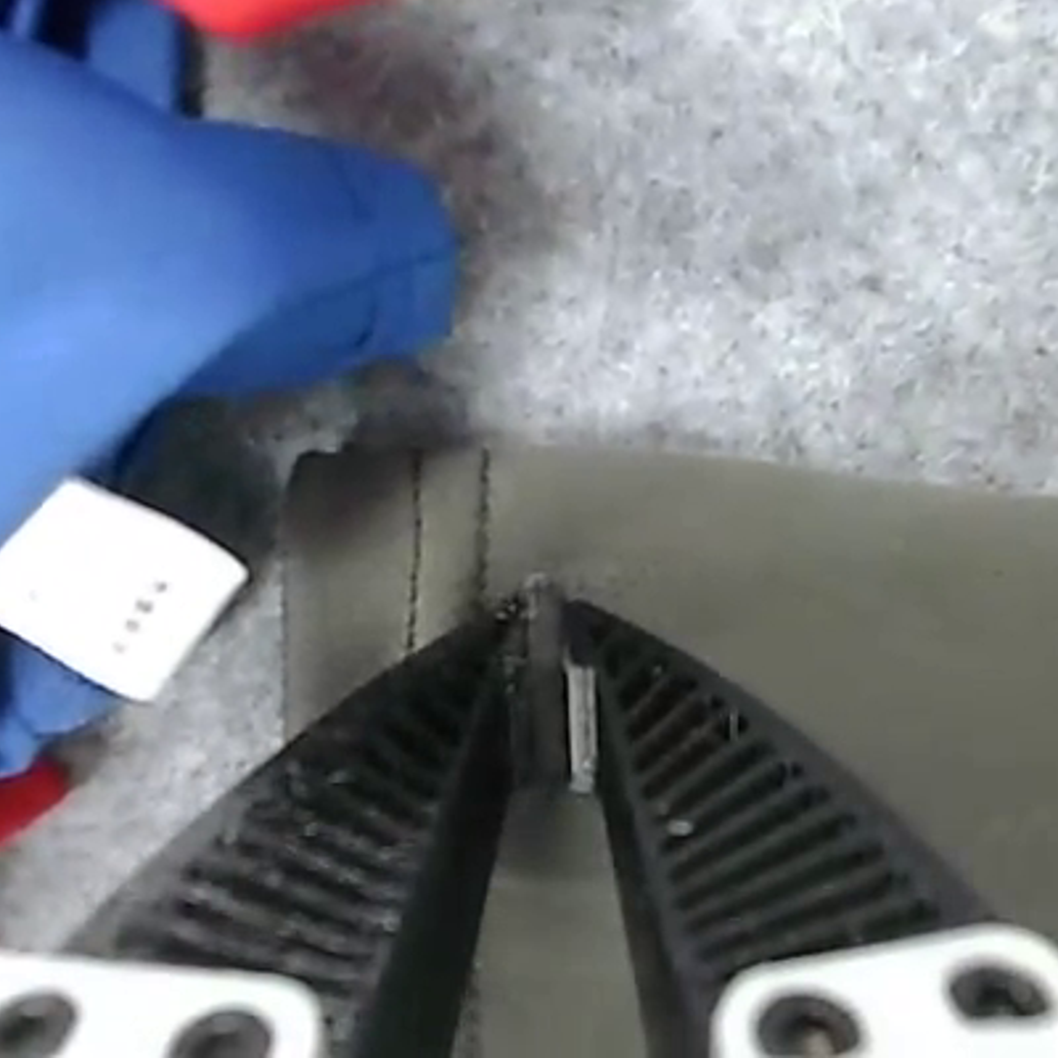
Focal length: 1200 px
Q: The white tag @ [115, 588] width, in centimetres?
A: Maybe 1.5 cm.
